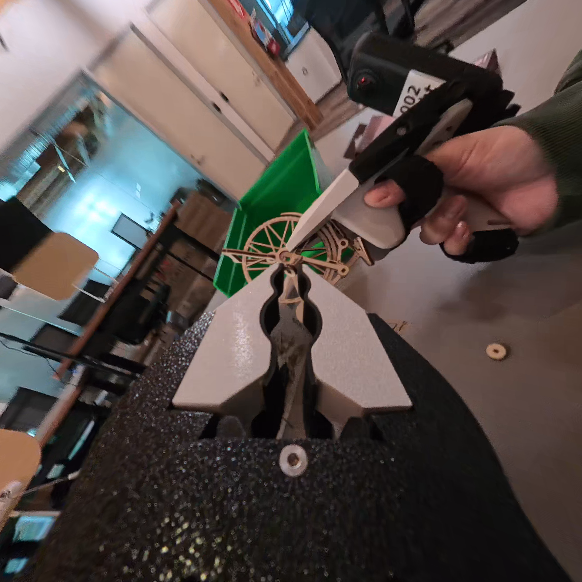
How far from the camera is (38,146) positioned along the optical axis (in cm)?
285.7

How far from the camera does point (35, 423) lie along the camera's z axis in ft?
6.066

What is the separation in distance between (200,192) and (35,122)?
73.77 inches

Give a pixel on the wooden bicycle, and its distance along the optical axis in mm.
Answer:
(330,265), 176 mm

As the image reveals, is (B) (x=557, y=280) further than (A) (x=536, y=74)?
No

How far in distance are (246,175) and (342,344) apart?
471.9cm

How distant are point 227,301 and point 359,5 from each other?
2156mm

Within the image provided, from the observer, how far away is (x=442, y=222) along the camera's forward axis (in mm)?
169

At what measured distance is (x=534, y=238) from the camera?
7.43 inches

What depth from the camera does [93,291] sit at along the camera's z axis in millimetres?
2296

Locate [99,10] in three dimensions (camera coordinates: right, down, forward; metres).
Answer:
(-2.345, -3.431, 2.986)

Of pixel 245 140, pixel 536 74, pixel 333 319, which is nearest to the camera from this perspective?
pixel 333 319

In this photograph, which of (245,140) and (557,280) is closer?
(557,280)

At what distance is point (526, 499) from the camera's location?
0.129 metres

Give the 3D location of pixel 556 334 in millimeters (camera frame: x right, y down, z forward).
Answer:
(166, 27, 153)

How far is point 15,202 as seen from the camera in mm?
1117

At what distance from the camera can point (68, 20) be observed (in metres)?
2.841

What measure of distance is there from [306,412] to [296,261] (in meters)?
0.164
